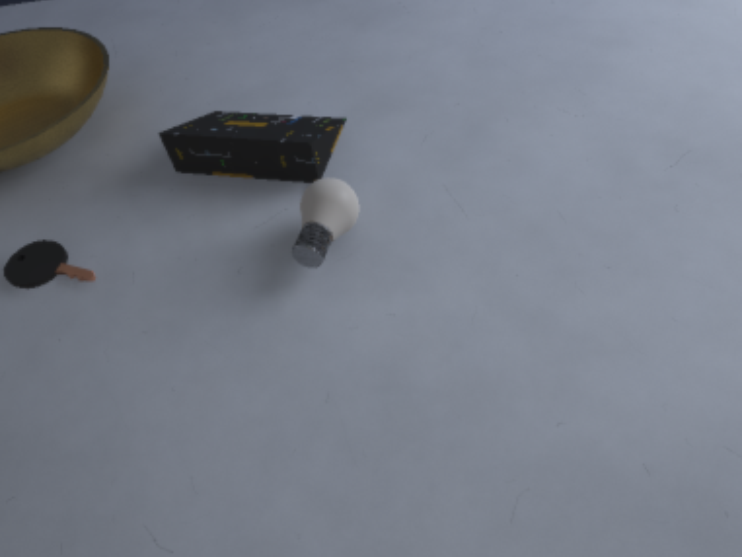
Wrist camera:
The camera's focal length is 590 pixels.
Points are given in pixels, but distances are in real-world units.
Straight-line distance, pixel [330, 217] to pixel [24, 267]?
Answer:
5.7 inches
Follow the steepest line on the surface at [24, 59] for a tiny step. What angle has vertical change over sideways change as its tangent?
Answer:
47 degrees
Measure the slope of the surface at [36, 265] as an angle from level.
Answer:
0 degrees
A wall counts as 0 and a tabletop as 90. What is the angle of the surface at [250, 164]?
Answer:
0 degrees
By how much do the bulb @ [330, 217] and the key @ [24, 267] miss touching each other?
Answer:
3.7 inches
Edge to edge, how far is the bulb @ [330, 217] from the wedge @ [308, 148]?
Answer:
0.8 inches
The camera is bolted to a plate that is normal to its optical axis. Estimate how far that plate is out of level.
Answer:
41 degrees
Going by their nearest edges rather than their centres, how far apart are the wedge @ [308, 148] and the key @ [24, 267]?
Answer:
2.6 inches
